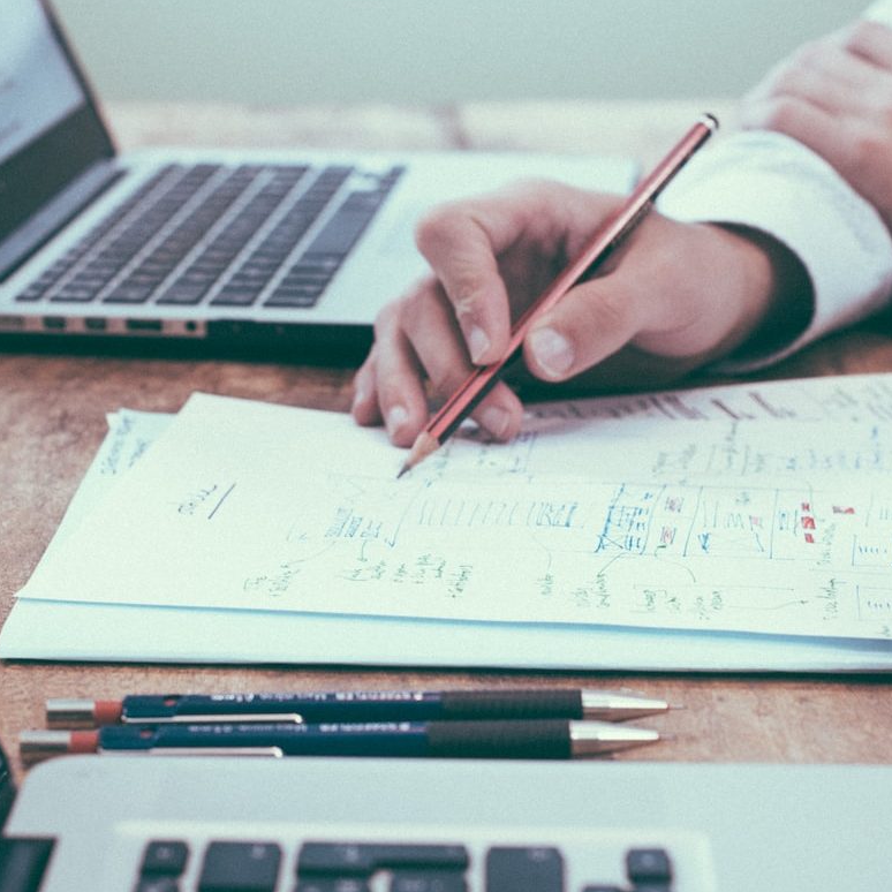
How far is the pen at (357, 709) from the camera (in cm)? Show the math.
Edges: (46, 709), (667, 705)
True size across the line of sight ≈ 18.8 cm
Size in the image = sqrt((667 - 46)^2 + (709 - 705)^2) = 621 px
Focal length ≈ 1450 px
Distance = focal length * true size / size in the image = 1450 * 18.8 / 621 = 43.9 cm
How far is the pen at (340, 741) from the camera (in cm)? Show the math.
Edges: (18, 741), (658, 737)
True size across the line of sight ≈ 18.5 cm
Size in the image = sqrt((658 - 18)^2 + (741 - 737)^2) = 640 px
Distance = focal length * true size / size in the image = 1450 * 18.5 / 640 = 41.9 cm
